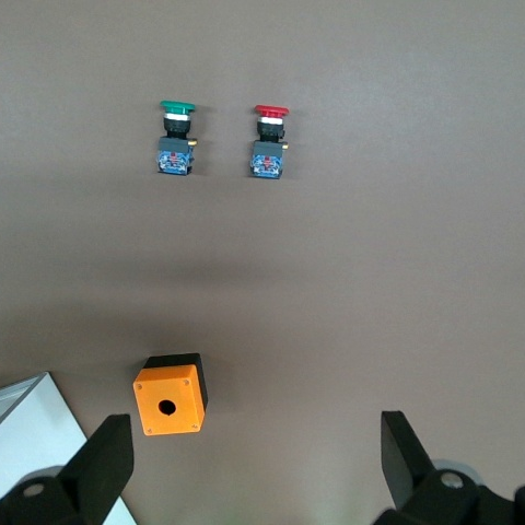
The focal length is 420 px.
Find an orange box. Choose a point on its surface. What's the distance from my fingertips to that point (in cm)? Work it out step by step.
Where the fingertips would meet: pixel (256, 418), depth ≈ 16.4 cm
Orange box: pixel (168, 385), depth ≈ 51.4 cm
Forward = object depth − fingertip depth = 51.4 − 16.4 = 35.0 cm
Right of the fingertips ≈ -13.0 cm
Down from the fingertips ≈ 8.8 cm
Total distance = √(forward² + right² + down²) = √(35.0² + (-13.0)² + 8.8²) = 38.4 cm
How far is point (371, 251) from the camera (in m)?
0.53
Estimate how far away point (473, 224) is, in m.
0.52
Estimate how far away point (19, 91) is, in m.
0.47
